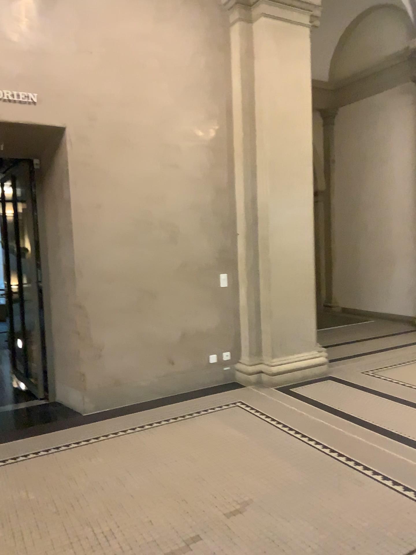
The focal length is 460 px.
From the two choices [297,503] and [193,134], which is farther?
[193,134]

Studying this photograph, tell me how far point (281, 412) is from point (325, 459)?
37.0 inches

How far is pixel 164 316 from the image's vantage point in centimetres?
481

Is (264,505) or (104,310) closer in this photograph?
(264,505)

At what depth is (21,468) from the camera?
331cm

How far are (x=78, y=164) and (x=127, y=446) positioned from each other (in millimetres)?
2531

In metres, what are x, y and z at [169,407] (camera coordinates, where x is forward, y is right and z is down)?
(4.43, -0.37, 1.31)

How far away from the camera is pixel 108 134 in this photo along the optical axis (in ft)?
14.5

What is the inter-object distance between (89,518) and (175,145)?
3.47 meters

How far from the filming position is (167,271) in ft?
15.7

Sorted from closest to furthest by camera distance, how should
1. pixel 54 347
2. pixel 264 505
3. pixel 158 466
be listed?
1. pixel 264 505
2. pixel 158 466
3. pixel 54 347

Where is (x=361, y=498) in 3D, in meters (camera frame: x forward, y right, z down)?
(2.76, 0.93, 1.36)

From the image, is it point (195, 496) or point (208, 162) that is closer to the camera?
point (195, 496)

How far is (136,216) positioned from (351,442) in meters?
2.81

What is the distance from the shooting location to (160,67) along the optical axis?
183 inches

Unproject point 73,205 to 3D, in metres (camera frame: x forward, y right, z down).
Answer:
(4.32, -1.25, -0.61)

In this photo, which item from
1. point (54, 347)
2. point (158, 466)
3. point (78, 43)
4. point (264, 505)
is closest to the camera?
point (264, 505)

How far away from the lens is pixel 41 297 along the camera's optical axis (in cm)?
464

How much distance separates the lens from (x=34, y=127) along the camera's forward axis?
4.19 metres

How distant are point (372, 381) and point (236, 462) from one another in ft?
7.47

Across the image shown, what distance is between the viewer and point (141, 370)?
15.4 feet

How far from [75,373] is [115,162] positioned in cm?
208

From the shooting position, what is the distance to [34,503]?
2854mm
